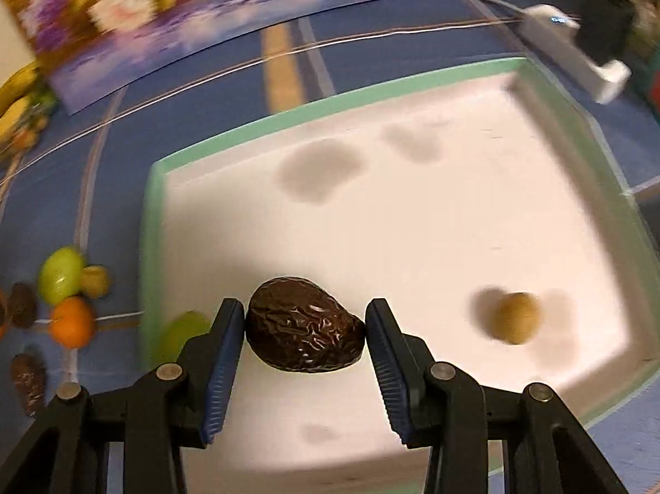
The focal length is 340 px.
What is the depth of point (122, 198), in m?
0.267
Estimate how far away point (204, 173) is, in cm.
24.6
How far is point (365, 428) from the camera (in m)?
0.150
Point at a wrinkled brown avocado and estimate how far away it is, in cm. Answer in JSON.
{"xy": [298, 328], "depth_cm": 9.9}
